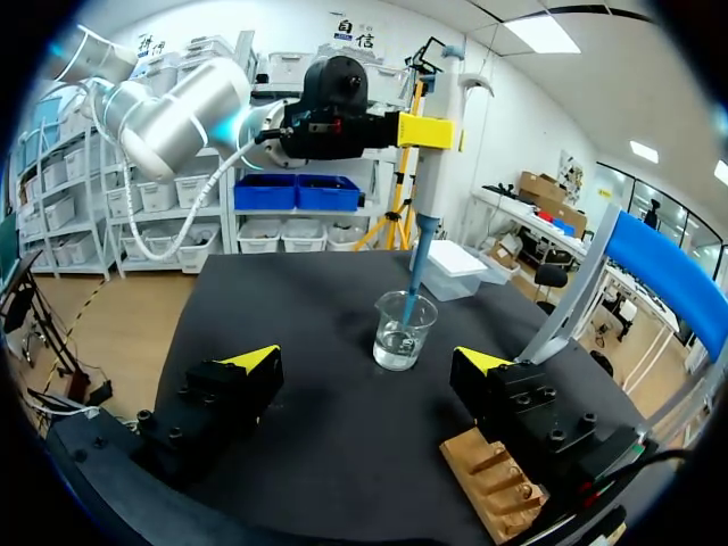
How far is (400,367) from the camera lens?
10.77 inches

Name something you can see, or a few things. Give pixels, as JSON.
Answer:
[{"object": "beaker", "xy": [404, 330]}, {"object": "notched wooden block", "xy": [495, 484]}]

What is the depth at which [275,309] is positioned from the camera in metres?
0.341

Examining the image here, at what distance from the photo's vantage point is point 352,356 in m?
0.290

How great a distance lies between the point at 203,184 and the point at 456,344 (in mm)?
1680

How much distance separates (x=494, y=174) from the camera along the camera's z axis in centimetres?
254.4

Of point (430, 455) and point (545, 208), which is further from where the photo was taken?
point (545, 208)

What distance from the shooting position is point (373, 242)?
217.0 cm

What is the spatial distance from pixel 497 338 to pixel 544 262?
2984mm

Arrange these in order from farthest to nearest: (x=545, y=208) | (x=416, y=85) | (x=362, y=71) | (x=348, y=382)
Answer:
(x=545, y=208) > (x=416, y=85) > (x=348, y=382) > (x=362, y=71)

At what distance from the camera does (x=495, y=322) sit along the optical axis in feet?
1.252

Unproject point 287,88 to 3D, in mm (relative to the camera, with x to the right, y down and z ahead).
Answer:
(-503, -1091, 1116)

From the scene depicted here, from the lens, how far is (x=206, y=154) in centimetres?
116.6

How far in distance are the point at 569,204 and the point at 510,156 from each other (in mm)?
2193

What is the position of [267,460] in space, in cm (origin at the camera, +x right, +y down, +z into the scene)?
(-9.3, 17.8, 15.1)

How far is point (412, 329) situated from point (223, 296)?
0.995 ft

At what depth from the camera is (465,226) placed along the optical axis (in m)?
2.546
